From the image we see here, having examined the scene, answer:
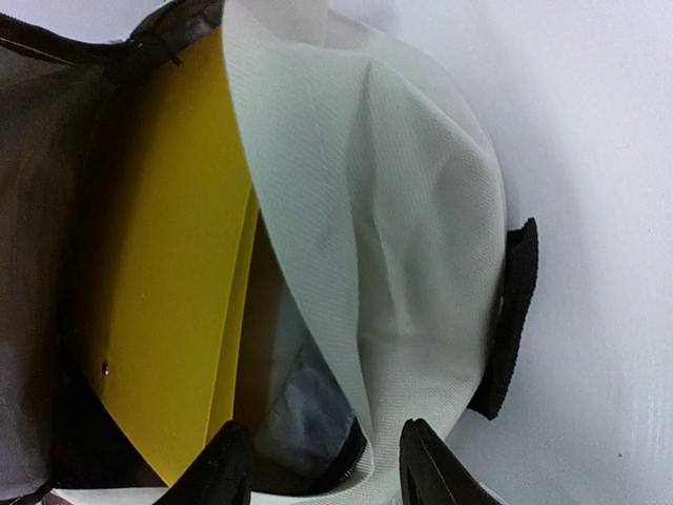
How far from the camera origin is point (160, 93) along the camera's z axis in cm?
19.5

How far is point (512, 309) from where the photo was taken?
0.105 metres

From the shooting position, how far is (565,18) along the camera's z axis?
0.122 metres

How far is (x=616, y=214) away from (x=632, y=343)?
1.88 inches

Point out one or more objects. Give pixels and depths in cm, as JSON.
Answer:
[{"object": "yellow folder", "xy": [168, 284], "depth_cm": 15.2}]

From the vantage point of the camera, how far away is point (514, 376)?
0.117m

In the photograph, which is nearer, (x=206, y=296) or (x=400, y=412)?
(x=400, y=412)

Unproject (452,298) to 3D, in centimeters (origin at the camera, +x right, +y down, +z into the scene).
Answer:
(3.8, 1.4, 10.5)

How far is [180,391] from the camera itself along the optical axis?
13.7 cm

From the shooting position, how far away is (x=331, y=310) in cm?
8.3

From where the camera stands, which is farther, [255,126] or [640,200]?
[640,200]

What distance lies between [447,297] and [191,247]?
0.339 feet

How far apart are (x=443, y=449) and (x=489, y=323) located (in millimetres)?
48

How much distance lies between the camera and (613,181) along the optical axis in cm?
10.7

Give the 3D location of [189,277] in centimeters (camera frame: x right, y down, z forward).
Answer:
(-5.8, 1.0, 14.3)

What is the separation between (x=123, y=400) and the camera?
0.165m

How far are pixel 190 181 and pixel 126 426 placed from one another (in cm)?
13.5

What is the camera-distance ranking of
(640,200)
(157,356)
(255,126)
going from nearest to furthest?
(255,126) → (640,200) → (157,356)
